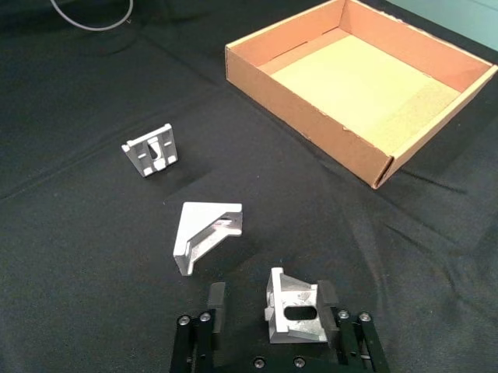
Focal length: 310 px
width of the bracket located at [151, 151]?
From the image, the width of the bracket located at [151, 151] is estimated at 0.037 meters.
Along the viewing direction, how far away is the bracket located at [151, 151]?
The image puts the bracket located at [151, 151] at a depth of 0.253 meters.
